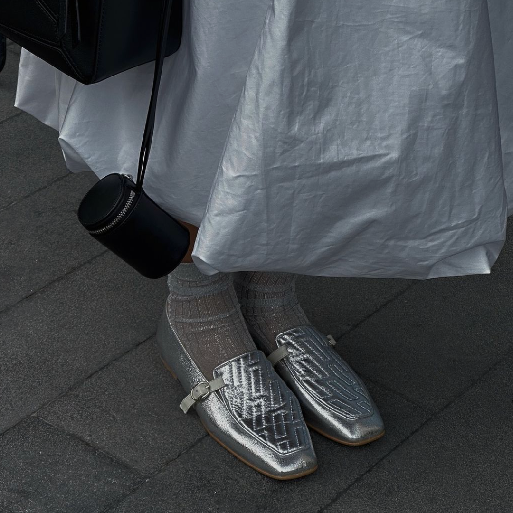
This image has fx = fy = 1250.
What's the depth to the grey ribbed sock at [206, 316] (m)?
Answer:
1.561m.
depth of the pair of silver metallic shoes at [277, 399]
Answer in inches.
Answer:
58.8in.
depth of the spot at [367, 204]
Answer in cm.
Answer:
129.9cm.
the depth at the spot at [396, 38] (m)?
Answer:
1.237m.
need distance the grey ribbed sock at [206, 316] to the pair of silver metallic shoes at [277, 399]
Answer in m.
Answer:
0.145m.
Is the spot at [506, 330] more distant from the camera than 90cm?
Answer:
Yes.
